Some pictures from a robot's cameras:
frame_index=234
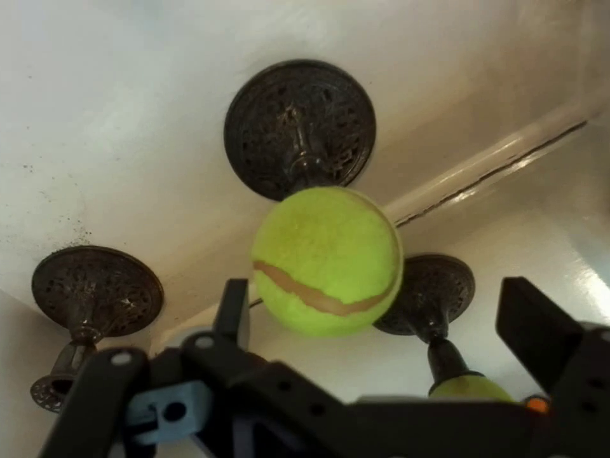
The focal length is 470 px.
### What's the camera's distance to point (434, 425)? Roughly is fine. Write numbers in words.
Nine centimetres.

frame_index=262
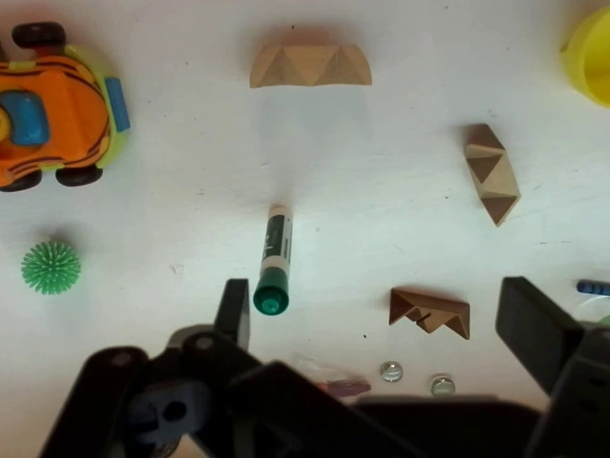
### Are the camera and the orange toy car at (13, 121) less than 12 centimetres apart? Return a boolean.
False

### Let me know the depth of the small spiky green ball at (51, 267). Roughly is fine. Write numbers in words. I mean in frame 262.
Thirty-two centimetres.

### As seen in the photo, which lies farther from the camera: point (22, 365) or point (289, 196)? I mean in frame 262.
Point (22, 365).

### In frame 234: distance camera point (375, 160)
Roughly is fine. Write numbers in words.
Thirty centimetres.

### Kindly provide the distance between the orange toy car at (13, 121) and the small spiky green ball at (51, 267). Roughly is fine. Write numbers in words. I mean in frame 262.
Eleven centimetres.

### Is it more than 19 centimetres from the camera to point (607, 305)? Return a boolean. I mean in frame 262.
True

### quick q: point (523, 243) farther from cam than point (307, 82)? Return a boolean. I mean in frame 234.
True

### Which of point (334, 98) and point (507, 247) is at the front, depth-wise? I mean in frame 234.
Point (334, 98).

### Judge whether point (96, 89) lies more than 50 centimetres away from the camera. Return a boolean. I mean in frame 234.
False

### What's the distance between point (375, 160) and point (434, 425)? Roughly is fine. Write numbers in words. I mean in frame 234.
Twenty-three centimetres.

